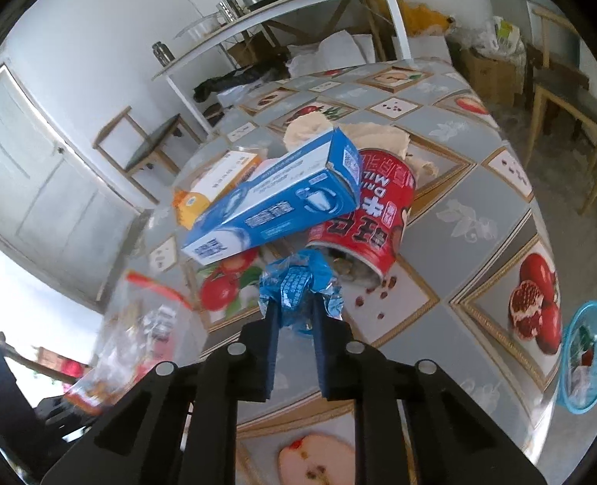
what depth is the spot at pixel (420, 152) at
That's 23.4 centimeters.
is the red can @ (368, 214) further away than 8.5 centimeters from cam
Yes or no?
Yes
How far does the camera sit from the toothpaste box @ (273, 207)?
Somewhere near 15.0 centimeters.
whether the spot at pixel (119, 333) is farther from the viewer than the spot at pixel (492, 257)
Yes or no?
Yes
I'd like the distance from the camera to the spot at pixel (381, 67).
About 42.3 centimeters.
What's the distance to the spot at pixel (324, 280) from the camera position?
11.5 centimeters from the camera.
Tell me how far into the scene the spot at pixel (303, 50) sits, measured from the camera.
It's roughly 107.2 centimeters from the lens.
